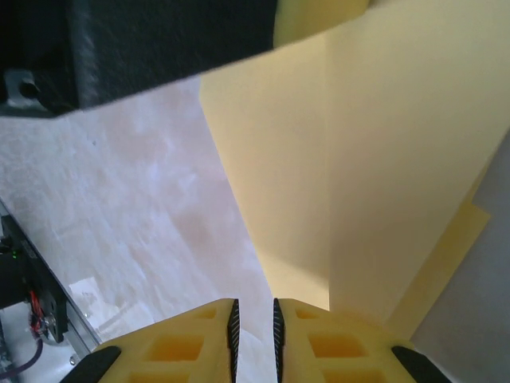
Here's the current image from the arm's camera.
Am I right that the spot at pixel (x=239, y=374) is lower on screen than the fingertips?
yes
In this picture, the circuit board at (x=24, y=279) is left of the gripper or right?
left
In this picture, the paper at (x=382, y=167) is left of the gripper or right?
right
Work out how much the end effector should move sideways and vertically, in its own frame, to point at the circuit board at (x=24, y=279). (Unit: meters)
0.267 to the left, 0.172 down
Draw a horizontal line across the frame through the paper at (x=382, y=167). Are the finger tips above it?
no
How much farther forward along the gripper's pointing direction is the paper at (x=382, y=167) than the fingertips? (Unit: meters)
0.012
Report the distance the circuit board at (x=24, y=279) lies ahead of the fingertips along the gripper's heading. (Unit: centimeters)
21.3
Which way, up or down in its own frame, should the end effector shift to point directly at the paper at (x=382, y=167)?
up
